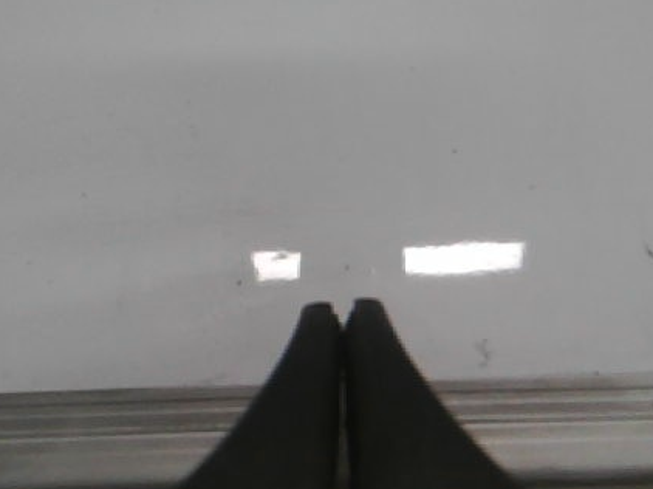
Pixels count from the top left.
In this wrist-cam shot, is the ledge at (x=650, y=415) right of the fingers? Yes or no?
yes

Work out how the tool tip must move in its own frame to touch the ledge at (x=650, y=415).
5.9 cm to the right, 3.0 cm down, 2.2 cm forward

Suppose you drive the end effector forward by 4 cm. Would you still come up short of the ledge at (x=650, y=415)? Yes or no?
no

